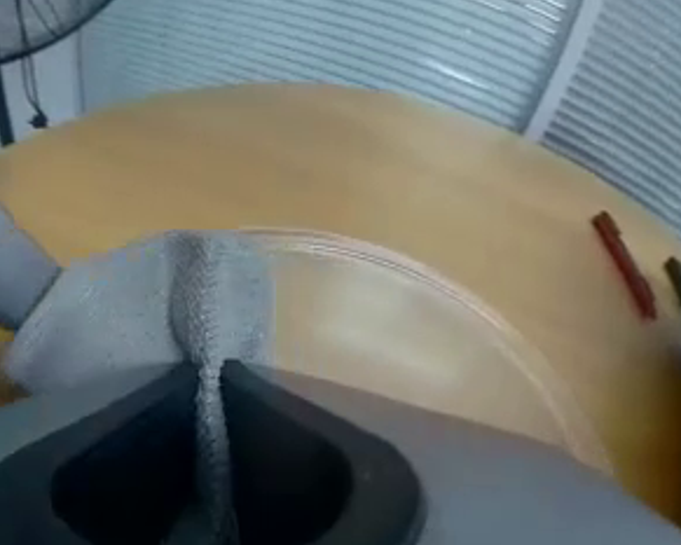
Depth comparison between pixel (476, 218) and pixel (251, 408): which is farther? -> Pixel (476, 218)
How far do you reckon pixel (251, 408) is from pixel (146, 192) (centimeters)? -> Approximately 14.0 centimeters
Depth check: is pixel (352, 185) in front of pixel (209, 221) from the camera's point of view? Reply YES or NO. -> NO
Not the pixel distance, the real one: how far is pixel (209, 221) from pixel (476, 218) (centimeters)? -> Approximately 20.3 centimeters
